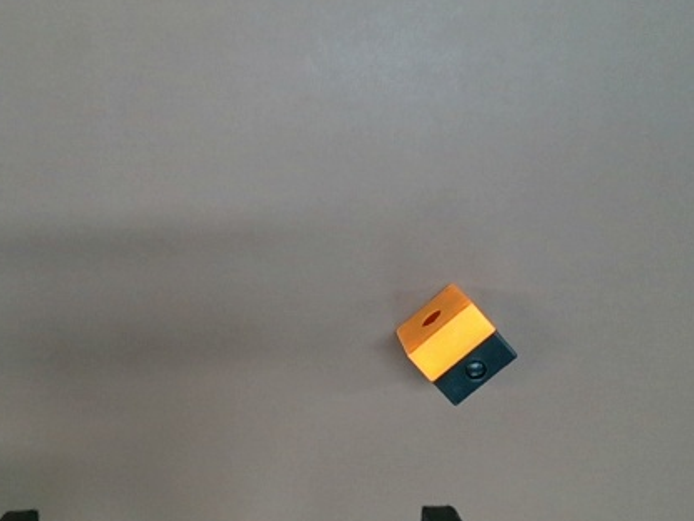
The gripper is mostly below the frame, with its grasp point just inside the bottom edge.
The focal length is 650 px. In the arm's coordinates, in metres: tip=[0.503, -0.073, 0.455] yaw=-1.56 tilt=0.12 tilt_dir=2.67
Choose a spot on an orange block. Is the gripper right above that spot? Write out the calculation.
Orange block: at (456, 343)
Spot straight below the gripper: (285, 237)
Error right in the picture ≈ 0.148 m
Error up in the picture ≈ -0.079 m
Picture right, in the arm's axes = (cos(yaw), sin(yaw)) = (cos(-1.56), sin(-1.56)) = (0.011, -1.000)
Picture up, in the arm's axes = (-sin(yaw), cos(yaw)) = (1.000, 0.011)
Move = error right × picture right + error up × picture up = 0.148 × (0.011, -1.000) + (-0.079) × (1.000, 0.011) = (-0.077, -0.149) m
Goal = tip + move = (0.503, -0.073) + (-0.077, -0.149) = (0.426, -0.222) m
Distance to move = √((-0.077)² + (-0.149)²) = 0.168 m
Lined up (within 0.02 m)? 0.168 ≥ 0.02, so no
